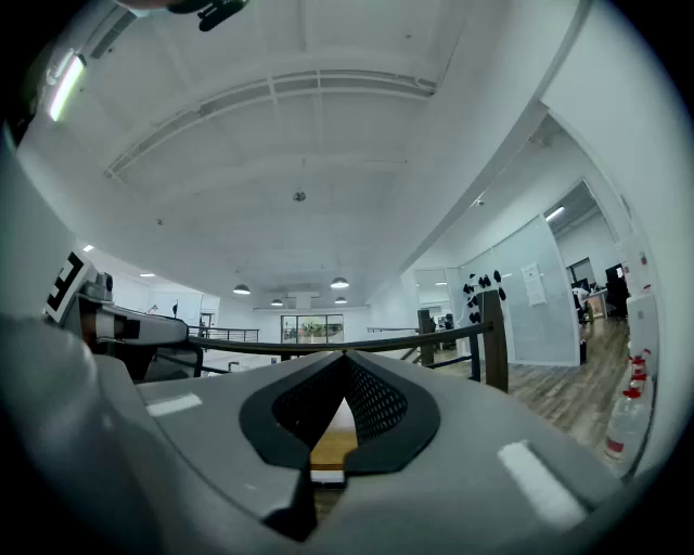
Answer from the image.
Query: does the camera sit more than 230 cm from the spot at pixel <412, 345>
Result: no
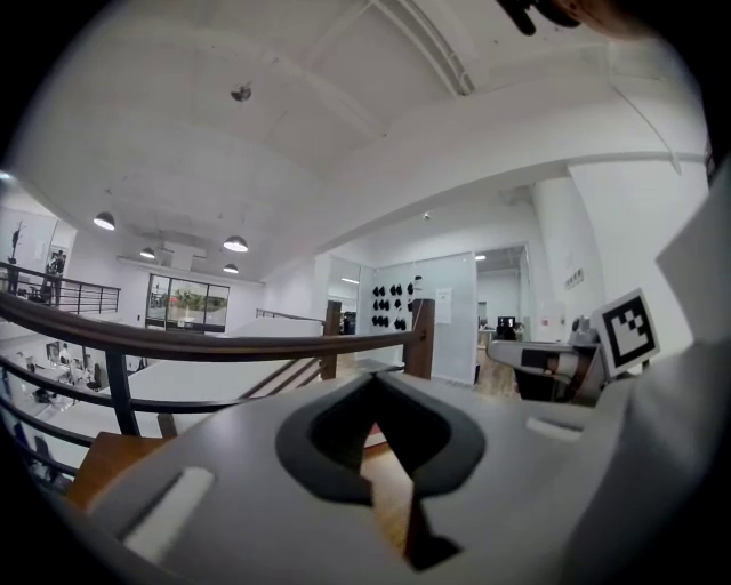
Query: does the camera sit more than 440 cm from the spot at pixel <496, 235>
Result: no
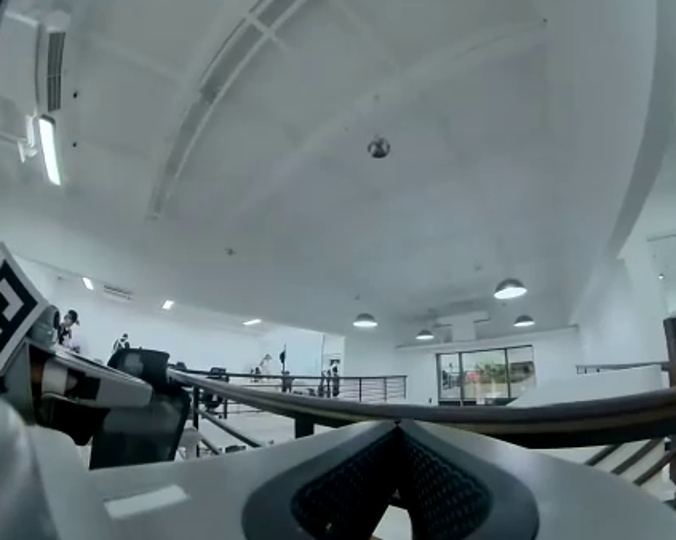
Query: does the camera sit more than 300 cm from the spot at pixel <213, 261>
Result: yes
